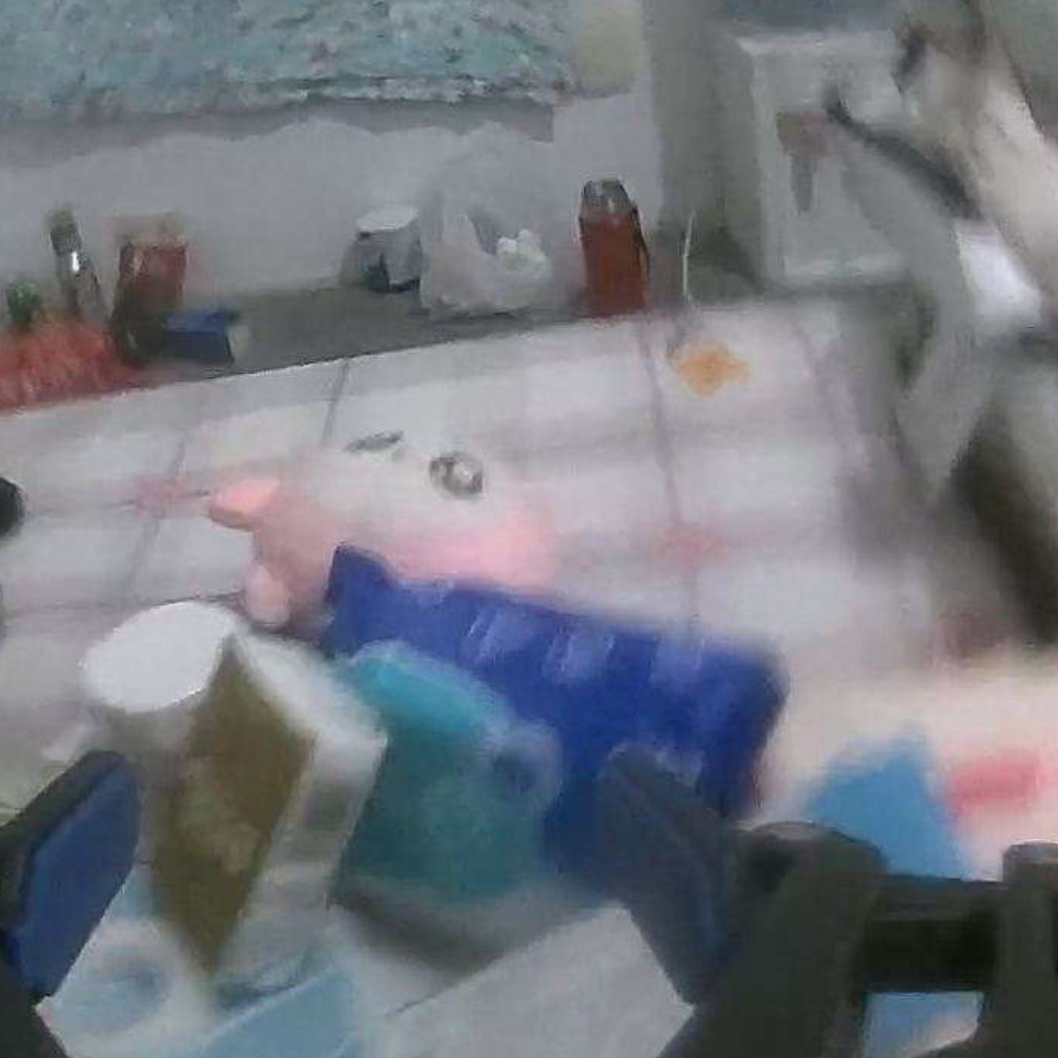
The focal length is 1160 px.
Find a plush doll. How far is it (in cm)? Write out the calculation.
Pixel: (427, 506)
Edges: (253, 540), (541, 500)
Apparent size = √((541 - 253)² + (540 - 500)²) = 291 px
Actual size ≈ 9.2 cm
Depth = focal length × actual size / apparent size = 1160 × 9.2 / 291 = 36.7 cm
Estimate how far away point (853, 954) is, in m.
0.075
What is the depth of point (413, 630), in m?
0.291
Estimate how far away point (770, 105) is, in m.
1.392
